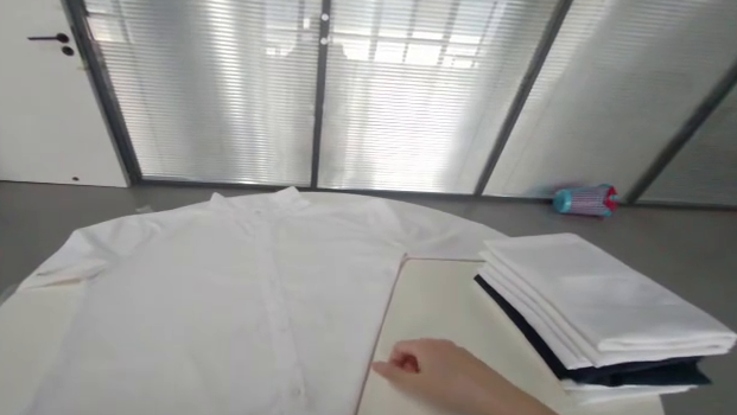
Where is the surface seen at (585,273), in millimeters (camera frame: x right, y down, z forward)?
(248, 102, 446)

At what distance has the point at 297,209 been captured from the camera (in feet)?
2.413

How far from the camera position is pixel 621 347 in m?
0.350

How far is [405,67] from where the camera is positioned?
7217 mm

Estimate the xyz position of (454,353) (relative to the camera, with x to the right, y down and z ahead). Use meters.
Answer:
(0.082, 0.185, 0.348)

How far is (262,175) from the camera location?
16.957ft

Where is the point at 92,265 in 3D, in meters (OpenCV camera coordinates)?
(-0.405, 0.111, 0.511)

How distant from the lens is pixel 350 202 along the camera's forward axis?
779 millimetres

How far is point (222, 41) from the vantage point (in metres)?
3.437

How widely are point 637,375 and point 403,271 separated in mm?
306

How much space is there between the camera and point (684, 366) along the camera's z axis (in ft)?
1.325

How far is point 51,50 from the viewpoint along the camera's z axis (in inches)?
67.39

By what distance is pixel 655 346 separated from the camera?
0.360m
